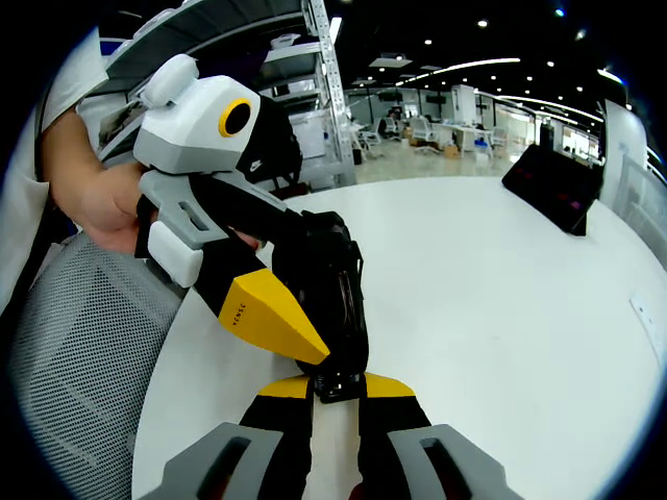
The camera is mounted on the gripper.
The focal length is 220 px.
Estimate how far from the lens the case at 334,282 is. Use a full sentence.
In camera coordinates, the case at 334,282 has a depth of 108 mm.
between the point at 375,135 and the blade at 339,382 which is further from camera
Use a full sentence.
Measured from the camera, the farther of the point at 375,135 and the blade at 339,382 is the point at 375,135.
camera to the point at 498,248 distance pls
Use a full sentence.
From where the picture was taken, the point at 498,248 is about 210 mm away.
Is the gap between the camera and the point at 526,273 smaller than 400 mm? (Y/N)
Y
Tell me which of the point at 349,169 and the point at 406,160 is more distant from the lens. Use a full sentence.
Of the point at 349,169 and the point at 406,160, the one sitting further away is the point at 406,160.
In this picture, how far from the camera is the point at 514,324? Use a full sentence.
Along the camera's viewing axis, the point at 514,324 is 133 mm out.
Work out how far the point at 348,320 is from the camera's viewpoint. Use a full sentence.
Along the camera's viewing axis, the point at 348,320 is 107 mm out.
